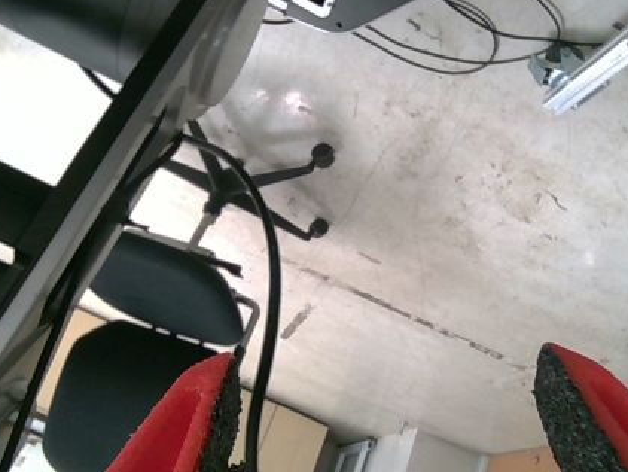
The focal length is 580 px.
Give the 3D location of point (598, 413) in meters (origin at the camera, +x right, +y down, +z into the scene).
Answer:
(0.038, 0.024, 0.074)

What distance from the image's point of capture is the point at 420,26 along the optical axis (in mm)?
1199

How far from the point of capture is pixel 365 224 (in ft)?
6.41

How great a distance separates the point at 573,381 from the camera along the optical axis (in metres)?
0.08

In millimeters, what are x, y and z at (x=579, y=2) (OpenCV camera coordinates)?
(485, -427, 1017)

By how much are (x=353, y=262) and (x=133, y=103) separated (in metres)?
1.95

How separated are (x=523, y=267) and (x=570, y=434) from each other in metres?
1.85

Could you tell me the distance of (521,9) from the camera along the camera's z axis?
42.36 inches

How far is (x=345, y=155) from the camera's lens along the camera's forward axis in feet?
5.49

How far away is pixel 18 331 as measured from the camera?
0.842 ft

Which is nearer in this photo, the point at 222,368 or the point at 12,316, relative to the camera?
the point at 222,368

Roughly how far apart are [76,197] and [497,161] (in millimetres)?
1330

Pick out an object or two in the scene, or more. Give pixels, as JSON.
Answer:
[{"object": "office chair", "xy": [149, 297]}]

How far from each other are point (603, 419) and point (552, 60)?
3.817 feet

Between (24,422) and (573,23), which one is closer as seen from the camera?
(24,422)

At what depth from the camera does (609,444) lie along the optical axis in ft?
0.23

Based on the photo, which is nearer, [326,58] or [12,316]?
[12,316]

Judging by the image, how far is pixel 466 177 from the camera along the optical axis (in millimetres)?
1559
